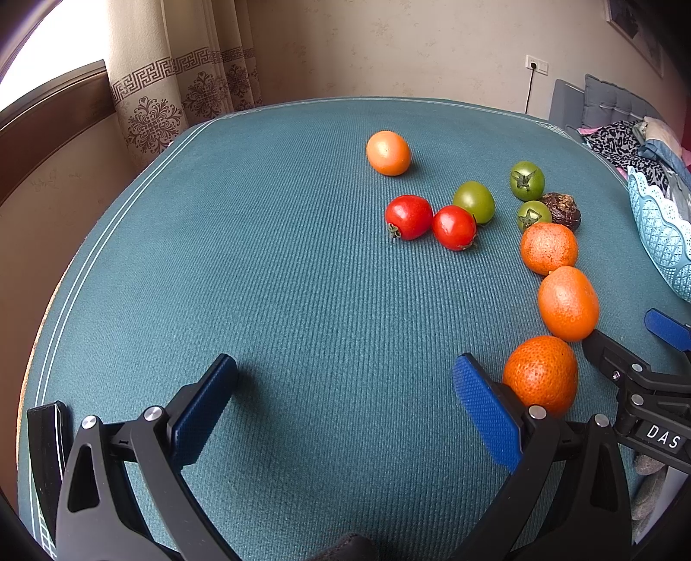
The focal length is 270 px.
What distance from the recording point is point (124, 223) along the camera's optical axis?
0.198 m

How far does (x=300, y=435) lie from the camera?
9.5 centimetres

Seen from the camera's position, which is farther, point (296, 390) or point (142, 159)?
point (142, 159)

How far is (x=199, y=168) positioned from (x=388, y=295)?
0.812 ft

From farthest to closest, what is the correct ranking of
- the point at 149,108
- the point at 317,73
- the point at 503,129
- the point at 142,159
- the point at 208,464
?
the point at 317,73, the point at 142,159, the point at 149,108, the point at 503,129, the point at 208,464

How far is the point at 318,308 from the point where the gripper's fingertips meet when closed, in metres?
0.025

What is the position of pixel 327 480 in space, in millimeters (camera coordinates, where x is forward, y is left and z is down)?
(83, 6, 77)

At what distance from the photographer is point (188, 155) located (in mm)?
276

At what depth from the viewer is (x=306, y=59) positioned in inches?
37.43

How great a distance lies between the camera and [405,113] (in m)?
0.327

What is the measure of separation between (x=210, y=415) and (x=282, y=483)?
4.0 cm

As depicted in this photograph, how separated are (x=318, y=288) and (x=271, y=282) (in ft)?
0.089

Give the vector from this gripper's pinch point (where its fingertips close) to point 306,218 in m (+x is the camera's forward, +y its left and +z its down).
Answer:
(0.045, 0.024, -0.079)

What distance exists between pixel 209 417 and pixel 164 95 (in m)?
0.615

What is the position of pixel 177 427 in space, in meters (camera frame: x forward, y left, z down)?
(0.059, 0.049, 0.043)

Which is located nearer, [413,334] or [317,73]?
[413,334]

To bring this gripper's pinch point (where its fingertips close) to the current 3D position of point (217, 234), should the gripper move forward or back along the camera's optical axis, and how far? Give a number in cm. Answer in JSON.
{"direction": "forward", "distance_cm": 4.1}

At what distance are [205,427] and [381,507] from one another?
0.072 meters

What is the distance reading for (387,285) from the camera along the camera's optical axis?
0.458 ft

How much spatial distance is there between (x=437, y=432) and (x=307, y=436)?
0.176 feet

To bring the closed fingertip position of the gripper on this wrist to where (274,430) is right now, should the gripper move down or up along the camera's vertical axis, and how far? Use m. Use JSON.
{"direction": "down", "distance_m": 0.027}

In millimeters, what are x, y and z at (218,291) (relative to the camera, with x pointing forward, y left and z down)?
(141, 71, 5)

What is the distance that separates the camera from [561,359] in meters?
0.075

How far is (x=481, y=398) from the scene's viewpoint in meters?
0.078

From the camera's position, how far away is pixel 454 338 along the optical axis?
0.387ft

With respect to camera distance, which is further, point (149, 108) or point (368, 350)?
point (149, 108)

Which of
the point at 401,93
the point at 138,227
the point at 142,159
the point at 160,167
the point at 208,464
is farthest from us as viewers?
the point at 401,93
